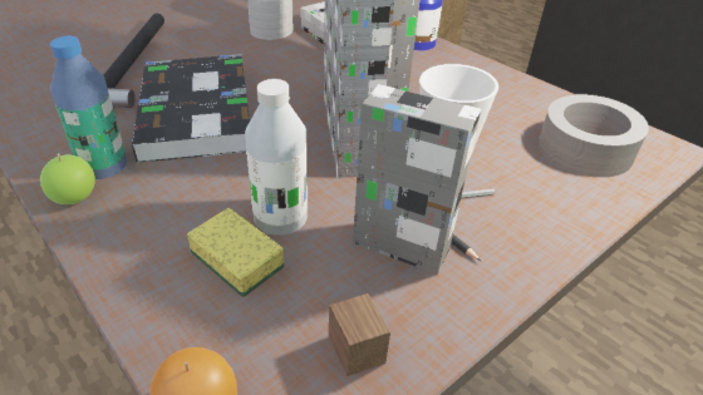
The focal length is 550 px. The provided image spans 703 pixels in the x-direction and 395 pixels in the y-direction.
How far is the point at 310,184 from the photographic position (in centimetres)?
67.2

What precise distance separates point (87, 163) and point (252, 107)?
0.860ft

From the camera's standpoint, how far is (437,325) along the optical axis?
52.8 centimetres

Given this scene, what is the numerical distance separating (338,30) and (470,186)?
0.244 metres

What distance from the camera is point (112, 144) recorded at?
0.647 meters

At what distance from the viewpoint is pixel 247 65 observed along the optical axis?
2.933ft

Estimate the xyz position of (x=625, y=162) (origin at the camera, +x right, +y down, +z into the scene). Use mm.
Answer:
(322, -42, 698)

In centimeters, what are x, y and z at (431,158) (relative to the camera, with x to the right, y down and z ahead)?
(6.8, -3.4, 49.0)

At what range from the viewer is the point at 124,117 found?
30.27 inches

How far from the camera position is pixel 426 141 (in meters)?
0.481

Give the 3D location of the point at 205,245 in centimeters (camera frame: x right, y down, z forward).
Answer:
(-14.8, 4.8, 54.7)

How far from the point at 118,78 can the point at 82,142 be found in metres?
0.239

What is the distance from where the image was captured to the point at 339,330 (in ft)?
1.533

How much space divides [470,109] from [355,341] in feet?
0.710

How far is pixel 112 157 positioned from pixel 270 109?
260 millimetres

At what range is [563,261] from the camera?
0.597m

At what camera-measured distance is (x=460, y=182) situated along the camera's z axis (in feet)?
1.664
